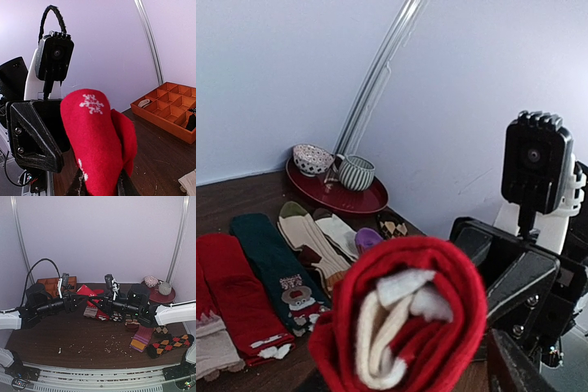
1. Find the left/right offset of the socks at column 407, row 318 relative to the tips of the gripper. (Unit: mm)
left: 5 mm
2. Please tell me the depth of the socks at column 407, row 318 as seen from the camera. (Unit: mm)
65 mm
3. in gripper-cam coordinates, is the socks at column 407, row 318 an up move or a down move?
up
